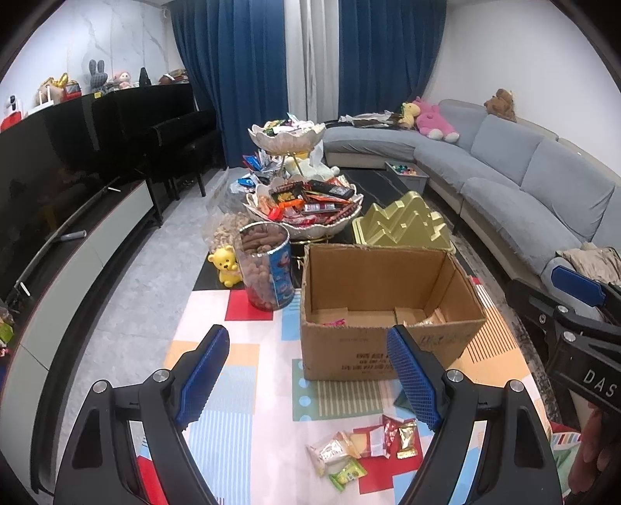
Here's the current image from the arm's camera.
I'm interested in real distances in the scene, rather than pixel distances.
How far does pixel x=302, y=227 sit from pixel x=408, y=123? 2.235 metres.
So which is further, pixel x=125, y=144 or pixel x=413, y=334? Pixel x=125, y=144.
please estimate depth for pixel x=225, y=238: 0.496 metres.
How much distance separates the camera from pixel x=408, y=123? 1.940 metres.
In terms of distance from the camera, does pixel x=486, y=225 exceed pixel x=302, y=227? Yes.
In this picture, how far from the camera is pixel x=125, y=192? 1.142 metres.
